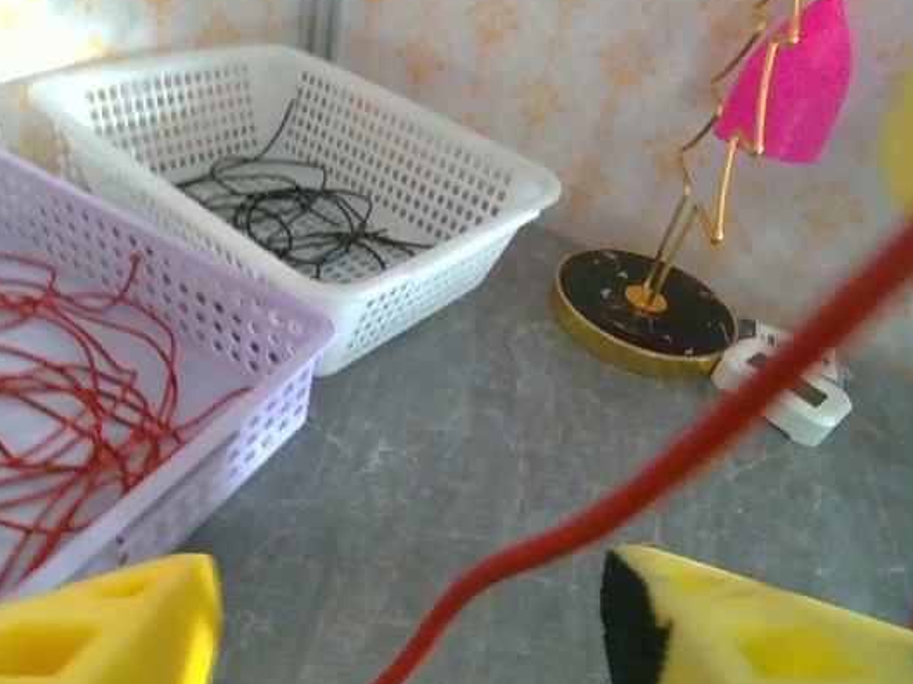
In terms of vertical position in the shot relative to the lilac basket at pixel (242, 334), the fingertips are further down.
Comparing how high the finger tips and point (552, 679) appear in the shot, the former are higher.
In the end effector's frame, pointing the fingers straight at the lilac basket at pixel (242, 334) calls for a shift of 4.0in to the left and 4.3in down.
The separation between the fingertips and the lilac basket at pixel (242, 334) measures 13.5in.
